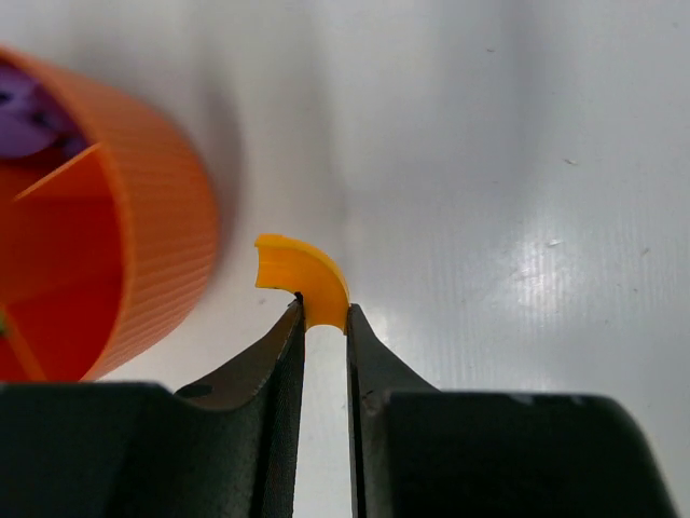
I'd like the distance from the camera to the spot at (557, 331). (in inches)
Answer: 8.8 in
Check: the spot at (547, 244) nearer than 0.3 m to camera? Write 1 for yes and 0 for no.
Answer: 1
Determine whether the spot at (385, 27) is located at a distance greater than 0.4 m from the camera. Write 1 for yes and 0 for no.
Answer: 0
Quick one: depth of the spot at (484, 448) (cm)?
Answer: 3.2 cm
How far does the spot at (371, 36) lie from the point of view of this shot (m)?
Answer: 0.218 m
